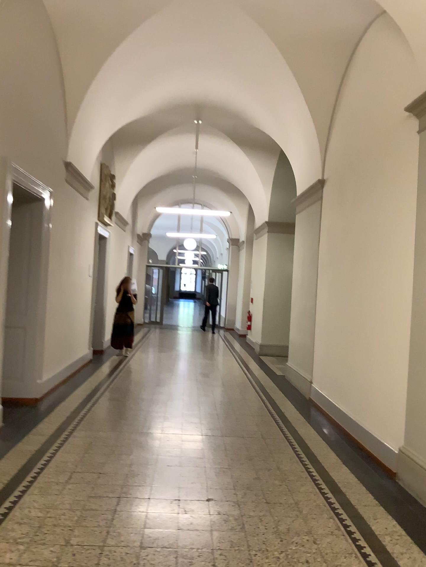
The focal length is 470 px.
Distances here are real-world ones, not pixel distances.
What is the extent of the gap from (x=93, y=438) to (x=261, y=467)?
154 cm

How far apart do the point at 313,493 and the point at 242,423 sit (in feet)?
5.39

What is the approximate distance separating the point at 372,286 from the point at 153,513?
9.54 ft

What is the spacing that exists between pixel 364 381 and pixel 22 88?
170 inches

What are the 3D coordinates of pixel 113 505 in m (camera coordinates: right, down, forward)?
(-0.65, 1.45, 3.06)

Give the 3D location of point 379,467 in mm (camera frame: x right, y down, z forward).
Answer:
(1412, 1586, 4035)

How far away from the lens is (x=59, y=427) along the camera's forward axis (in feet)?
14.8

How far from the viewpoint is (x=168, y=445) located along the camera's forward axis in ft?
13.8

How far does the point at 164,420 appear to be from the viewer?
4.92 meters

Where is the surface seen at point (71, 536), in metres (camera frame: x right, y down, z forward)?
(-0.81, 1.43, 2.66)

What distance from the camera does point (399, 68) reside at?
13.7 ft

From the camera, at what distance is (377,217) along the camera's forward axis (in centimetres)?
455

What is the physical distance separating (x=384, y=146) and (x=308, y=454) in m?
2.90

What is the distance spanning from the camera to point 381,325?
4324 mm

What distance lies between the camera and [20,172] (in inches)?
178

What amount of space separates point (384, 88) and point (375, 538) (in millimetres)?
3792

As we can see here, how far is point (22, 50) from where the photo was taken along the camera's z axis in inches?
177

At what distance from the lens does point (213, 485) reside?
11.3ft
